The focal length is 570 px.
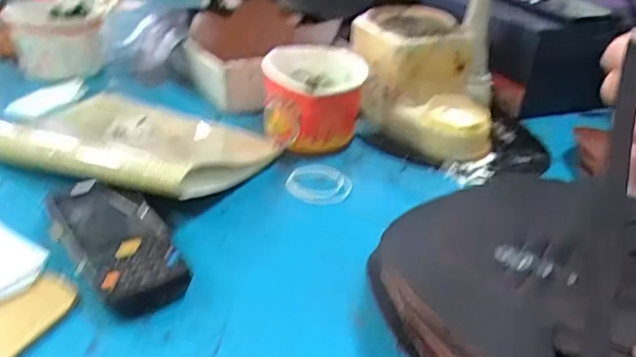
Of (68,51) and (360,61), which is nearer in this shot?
(360,61)

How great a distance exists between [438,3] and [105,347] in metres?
0.672

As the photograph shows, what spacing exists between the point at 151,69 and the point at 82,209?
1.270 ft

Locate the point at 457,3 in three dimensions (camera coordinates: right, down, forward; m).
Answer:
(0.197, -0.247, 0.801)

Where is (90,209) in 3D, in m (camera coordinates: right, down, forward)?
(-0.184, 0.025, 0.460)

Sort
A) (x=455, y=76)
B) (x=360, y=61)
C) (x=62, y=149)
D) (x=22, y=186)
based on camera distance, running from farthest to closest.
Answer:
(x=455, y=76) → (x=360, y=61) → (x=62, y=149) → (x=22, y=186)

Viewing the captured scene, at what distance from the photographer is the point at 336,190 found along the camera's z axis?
0.549 m

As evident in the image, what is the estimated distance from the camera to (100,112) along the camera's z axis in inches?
24.54

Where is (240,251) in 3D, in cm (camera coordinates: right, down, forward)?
(-6.2, 5.9, 45.7)

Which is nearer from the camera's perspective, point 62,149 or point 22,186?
point 22,186

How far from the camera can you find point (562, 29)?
0.657 metres

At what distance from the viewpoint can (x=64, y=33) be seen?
2.329 feet

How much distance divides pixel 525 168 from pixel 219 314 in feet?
1.170

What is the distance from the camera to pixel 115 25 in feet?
3.675

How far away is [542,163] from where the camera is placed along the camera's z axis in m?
0.598

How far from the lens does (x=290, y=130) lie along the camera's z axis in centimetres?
58.3

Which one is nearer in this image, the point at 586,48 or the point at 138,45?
the point at 586,48

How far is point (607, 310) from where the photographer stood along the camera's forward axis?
1.046 feet

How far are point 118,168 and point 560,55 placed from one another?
53.8cm

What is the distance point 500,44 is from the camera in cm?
69.2

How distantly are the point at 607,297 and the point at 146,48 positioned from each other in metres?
0.699

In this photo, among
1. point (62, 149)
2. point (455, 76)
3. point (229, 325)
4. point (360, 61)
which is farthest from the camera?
point (455, 76)

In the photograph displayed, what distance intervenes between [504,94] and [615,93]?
1.329 ft
